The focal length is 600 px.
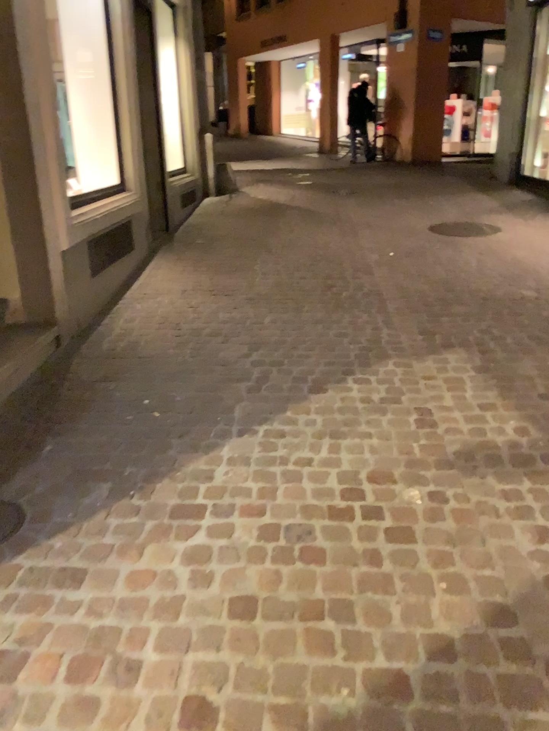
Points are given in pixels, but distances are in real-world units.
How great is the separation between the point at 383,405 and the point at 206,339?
1252 mm

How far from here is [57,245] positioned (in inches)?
132

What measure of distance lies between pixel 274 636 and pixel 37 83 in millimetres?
2970

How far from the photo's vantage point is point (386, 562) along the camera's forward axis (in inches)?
74.1

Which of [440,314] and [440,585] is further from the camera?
[440,314]

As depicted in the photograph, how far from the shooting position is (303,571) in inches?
73.0

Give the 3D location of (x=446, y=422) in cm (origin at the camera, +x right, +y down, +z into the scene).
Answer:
(77, 29, 268)

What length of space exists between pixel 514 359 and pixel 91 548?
2387 millimetres

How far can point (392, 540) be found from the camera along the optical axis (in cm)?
198

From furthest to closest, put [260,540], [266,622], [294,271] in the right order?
[294,271] → [260,540] → [266,622]

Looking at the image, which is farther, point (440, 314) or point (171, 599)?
point (440, 314)

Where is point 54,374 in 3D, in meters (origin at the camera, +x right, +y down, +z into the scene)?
(-1.15, 0.09, 3.17)

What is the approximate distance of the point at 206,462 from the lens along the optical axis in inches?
95.4

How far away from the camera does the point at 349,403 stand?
113 inches

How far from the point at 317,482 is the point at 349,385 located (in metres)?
0.85

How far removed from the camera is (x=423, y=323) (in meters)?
3.85

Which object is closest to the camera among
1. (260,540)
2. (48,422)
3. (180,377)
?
(260,540)

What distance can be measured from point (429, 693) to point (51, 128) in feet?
10.5

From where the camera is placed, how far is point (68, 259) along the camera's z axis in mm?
3564

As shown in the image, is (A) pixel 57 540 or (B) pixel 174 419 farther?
(B) pixel 174 419

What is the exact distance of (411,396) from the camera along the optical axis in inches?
115

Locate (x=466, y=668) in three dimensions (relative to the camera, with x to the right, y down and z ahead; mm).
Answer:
(490, 790, 1531)

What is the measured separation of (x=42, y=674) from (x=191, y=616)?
15.7 inches
